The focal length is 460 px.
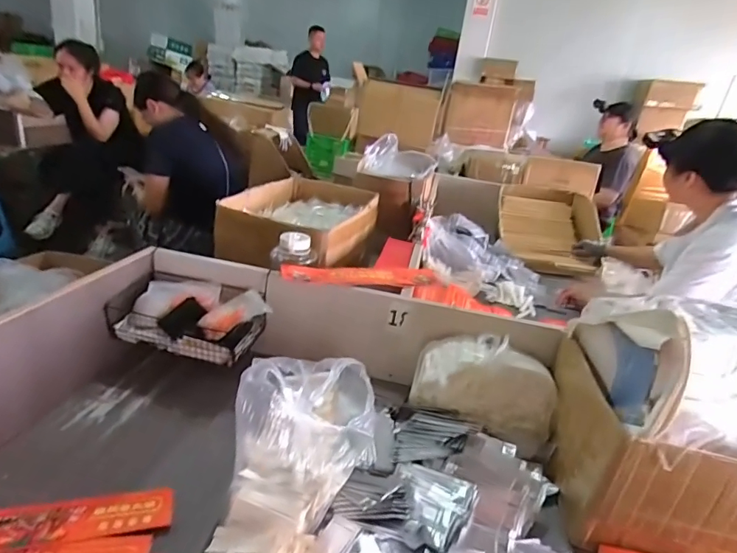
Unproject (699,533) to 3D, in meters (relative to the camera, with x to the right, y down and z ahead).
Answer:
(0.446, 0.347, 0.625)

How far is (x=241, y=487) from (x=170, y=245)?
4.345ft

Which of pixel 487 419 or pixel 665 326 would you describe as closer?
pixel 665 326

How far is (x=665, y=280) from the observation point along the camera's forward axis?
1288 millimetres

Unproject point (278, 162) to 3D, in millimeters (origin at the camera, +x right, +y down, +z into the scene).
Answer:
(-473, -595, 2375)

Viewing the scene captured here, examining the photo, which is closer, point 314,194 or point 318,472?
point 318,472

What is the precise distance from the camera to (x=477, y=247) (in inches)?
62.15

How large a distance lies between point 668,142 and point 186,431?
1.467 meters

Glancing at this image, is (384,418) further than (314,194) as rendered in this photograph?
No

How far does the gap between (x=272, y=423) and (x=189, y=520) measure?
0.206 meters

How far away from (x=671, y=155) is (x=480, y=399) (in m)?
0.984

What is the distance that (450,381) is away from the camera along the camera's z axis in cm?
83.3

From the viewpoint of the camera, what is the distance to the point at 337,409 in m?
0.777

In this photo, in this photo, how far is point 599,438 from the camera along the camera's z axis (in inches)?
25.40

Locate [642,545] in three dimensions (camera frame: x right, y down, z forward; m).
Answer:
(0.380, 0.374, 0.642)

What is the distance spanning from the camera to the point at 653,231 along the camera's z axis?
2.083 m

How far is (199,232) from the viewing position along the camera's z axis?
1730mm

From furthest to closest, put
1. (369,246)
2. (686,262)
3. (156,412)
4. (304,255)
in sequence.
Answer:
(369,246), (686,262), (304,255), (156,412)

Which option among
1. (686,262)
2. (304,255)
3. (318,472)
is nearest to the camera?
(318,472)

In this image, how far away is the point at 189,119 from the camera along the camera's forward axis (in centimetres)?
166.6

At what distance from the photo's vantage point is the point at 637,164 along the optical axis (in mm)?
2516

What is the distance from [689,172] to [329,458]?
1216 mm

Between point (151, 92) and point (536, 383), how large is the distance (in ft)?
5.309
